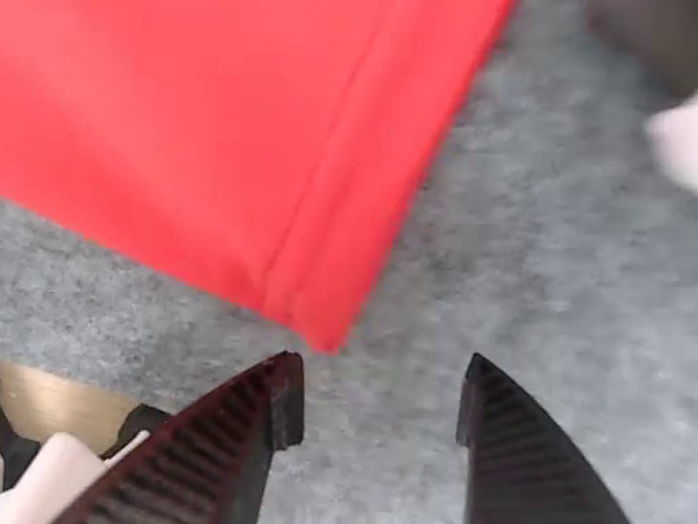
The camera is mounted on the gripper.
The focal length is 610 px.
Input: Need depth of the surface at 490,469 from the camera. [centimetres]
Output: approx. 9.4 centimetres
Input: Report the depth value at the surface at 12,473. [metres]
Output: approx. 0.160 metres
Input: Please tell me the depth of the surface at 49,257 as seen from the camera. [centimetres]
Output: approx. 13.9 centimetres
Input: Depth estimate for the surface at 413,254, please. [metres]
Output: approx. 0.134 metres
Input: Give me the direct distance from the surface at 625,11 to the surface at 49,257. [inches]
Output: approx. 5.0 inches
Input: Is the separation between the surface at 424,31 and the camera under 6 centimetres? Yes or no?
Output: no
